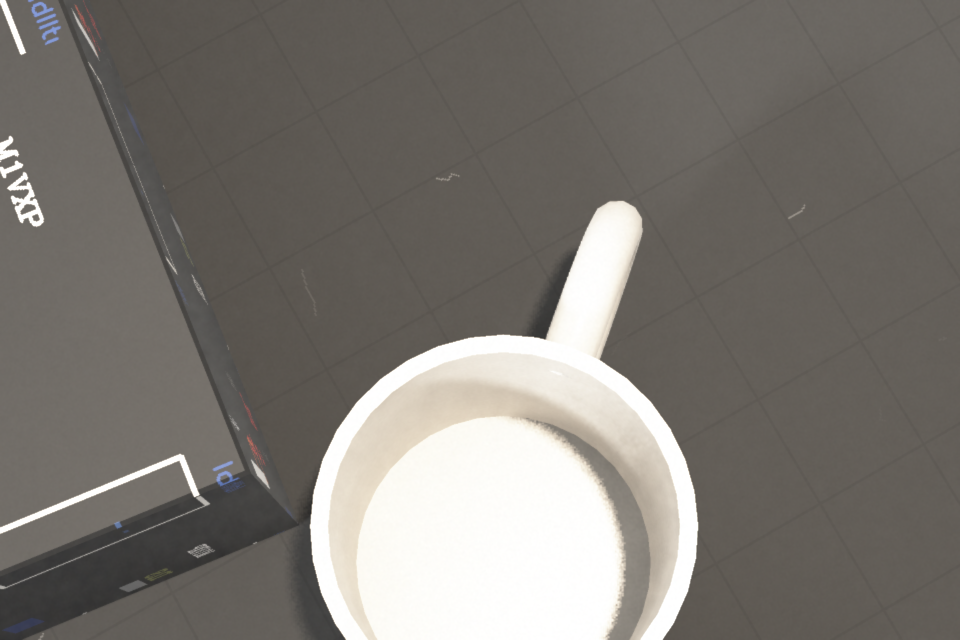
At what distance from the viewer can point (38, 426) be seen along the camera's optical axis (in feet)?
1.281

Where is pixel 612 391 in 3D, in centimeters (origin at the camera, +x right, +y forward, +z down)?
(2.4, 40.3, 1.3)

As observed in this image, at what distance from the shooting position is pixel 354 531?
0.463 metres

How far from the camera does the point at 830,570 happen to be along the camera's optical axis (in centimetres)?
47.9

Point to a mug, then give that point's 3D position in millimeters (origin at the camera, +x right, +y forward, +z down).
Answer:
(511, 484), at (7, 479, 35)

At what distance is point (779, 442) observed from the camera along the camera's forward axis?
1.590ft

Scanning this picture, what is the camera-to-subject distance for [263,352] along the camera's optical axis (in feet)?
1.605

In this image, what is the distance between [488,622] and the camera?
18.66 inches

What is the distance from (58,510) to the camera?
0.388 m

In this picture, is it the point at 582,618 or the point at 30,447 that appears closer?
the point at 30,447

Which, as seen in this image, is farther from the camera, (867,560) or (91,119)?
(867,560)

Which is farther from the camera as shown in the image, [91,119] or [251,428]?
[251,428]

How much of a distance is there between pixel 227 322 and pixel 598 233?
105mm

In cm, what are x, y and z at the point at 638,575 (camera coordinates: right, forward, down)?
(3.3, 47.6, 5.4)

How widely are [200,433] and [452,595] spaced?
0.337ft

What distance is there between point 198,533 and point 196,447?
4.7 cm

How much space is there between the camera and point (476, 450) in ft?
1.577

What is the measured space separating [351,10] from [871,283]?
12.9cm
